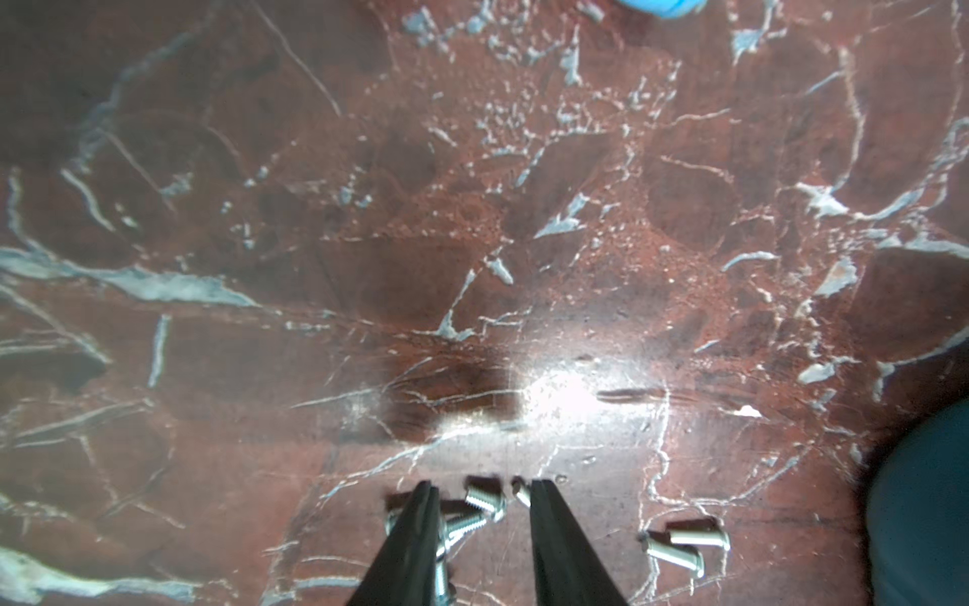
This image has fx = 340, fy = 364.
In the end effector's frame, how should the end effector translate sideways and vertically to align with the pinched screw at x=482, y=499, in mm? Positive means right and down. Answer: -1, 23
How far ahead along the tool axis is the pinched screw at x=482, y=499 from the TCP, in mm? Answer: 14
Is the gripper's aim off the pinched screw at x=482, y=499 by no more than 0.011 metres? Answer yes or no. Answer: No
